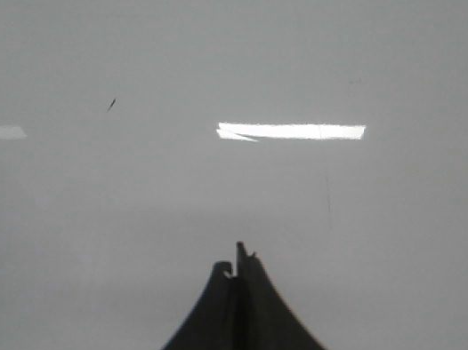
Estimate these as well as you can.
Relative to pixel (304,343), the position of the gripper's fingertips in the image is higher.
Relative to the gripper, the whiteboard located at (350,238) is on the right.
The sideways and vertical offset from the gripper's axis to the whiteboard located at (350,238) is 88 millimetres right and 97 millimetres down.
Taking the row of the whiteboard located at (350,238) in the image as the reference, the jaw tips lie below it.
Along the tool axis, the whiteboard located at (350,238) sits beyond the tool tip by 206 millimetres.
